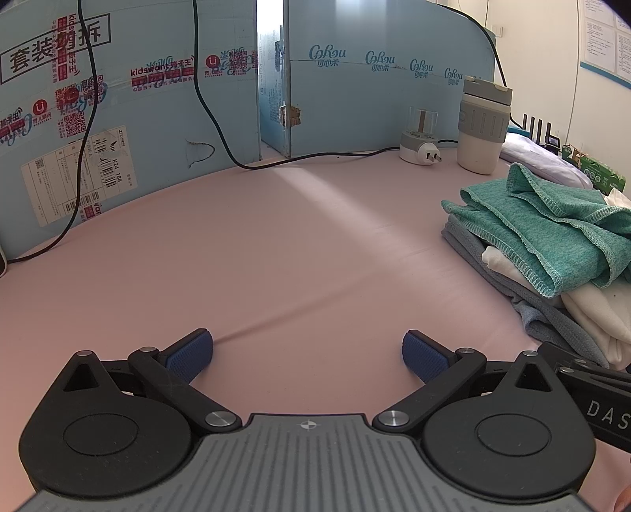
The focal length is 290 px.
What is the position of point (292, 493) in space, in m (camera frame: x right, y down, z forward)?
(-0.002, 0.039, 0.038)

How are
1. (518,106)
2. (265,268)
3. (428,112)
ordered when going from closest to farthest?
(265,268), (428,112), (518,106)

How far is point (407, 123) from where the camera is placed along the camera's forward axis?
0.39 metres

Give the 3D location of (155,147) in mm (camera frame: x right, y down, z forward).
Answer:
(-168, -128, 279)

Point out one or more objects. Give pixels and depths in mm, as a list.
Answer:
- plug adapter (420,142): 373 mm

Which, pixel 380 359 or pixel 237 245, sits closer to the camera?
pixel 380 359

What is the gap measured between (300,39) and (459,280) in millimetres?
331

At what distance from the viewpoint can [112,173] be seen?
259 millimetres

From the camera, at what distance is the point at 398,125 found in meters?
0.43

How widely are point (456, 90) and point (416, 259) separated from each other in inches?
16.93

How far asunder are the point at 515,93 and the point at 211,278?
214.7 cm

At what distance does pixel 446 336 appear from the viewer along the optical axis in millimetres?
153

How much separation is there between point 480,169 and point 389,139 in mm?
155

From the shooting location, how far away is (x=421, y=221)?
0.26m

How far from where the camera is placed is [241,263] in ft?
0.68

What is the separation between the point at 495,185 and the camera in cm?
22.4

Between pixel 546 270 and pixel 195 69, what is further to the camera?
pixel 195 69

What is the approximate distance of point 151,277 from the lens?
0.635ft
